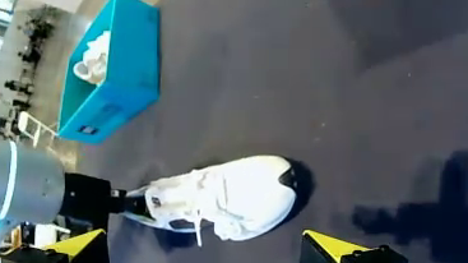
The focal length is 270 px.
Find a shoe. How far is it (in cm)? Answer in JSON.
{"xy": [242, 197], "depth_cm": 31.0}
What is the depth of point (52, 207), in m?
0.285
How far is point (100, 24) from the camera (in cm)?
70.8
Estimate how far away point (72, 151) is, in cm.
349.2
